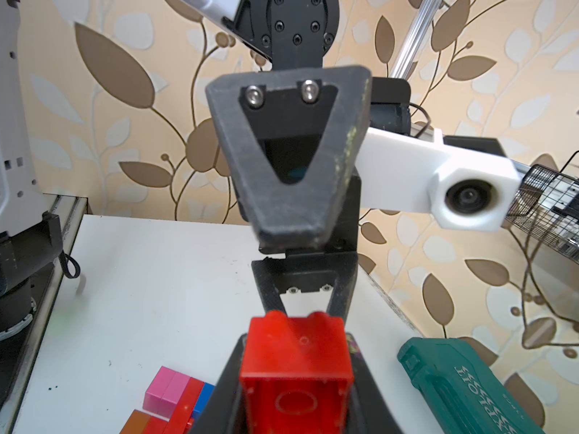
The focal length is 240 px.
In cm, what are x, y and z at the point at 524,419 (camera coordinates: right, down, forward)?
(40.9, 33.0, 42.1)

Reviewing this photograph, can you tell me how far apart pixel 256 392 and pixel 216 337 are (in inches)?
15.01

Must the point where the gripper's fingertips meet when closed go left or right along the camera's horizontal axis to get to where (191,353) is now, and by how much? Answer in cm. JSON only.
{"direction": "left", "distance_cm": 14.9}

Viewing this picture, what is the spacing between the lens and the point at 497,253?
1.727ft

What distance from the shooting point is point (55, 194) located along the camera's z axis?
559mm

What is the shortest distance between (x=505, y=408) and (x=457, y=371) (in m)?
0.081

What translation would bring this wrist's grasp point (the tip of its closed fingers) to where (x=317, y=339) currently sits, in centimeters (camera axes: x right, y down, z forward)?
(0.7, -1.3, -1.8)

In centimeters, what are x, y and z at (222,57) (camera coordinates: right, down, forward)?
(-14.9, -33.4, 54.4)

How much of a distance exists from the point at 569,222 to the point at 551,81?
0.990ft

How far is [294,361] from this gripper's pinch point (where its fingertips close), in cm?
2.7

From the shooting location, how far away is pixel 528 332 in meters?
0.477

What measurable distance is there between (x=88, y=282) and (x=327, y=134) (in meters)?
0.493

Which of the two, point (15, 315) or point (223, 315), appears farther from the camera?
point (223, 315)

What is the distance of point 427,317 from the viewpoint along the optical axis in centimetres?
64.0

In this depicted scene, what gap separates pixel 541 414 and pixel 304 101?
2.333ft

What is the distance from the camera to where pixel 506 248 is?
0.513 metres

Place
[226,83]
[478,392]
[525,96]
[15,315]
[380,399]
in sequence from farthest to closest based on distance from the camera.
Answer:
[525,96] → [478,392] → [15,315] → [226,83] → [380,399]

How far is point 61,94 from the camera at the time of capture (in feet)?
1.582

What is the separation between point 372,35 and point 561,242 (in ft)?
2.093

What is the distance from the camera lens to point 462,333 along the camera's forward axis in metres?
0.573

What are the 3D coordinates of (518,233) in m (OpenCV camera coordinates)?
(0.475, 0.031, 0.496)

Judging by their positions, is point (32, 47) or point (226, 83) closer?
point (226, 83)

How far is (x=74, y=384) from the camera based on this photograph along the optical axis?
295mm

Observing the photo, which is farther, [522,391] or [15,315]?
[522,391]

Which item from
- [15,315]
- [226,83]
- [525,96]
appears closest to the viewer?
[226,83]

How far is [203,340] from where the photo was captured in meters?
0.393

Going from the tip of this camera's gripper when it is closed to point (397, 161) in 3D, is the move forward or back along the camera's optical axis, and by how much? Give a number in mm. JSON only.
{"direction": "forward", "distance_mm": 38}
